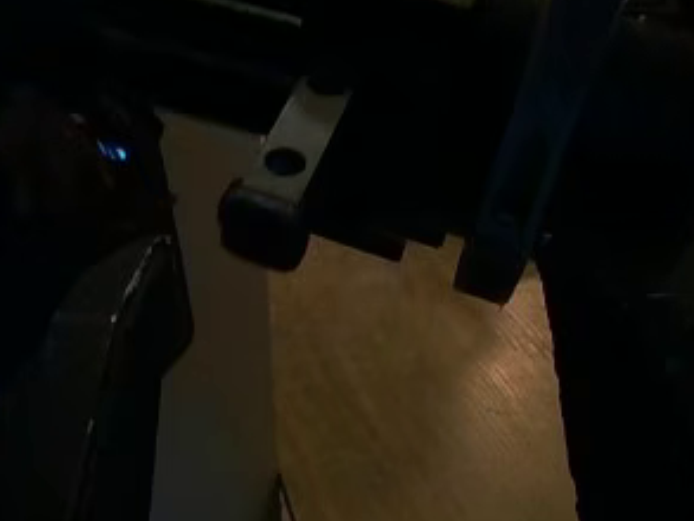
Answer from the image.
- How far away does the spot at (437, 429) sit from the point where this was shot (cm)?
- approx. 45.8 cm
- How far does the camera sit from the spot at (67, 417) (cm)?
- approx. 7.6 cm
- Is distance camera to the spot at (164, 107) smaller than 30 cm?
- yes
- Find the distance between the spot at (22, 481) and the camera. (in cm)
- approx. 7.1 cm
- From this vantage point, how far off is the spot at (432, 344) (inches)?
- approx. 20.8 in
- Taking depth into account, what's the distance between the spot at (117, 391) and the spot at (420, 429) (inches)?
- approx. 15.2 in
